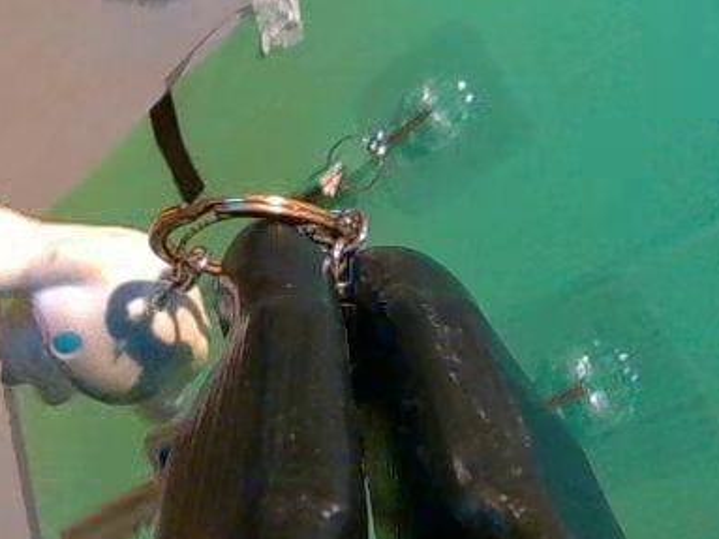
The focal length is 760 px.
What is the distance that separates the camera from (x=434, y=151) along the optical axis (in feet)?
0.83

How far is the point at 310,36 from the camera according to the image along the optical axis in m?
0.29

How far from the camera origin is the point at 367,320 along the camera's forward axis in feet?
0.27

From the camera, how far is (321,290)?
0.254ft

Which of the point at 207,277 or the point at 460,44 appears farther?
the point at 460,44

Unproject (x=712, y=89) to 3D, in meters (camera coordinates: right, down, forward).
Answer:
(0.091, -0.047, 0.203)

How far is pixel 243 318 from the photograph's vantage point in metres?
0.07

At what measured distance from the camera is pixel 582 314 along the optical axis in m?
0.22

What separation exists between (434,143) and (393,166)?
0.057 ft

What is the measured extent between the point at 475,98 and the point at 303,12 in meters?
0.09

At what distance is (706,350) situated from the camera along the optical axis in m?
0.20

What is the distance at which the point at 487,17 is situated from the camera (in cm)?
24.3

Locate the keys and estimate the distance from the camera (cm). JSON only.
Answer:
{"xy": [244, 218], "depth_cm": 10.3}

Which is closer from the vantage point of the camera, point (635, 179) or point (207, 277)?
point (207, 277)

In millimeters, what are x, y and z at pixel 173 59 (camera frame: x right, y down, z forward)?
(-88, -100, 347)

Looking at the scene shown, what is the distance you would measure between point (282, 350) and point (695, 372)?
16.7cm

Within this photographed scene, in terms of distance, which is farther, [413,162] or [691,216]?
[413,162]

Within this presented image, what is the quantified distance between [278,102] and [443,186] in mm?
86
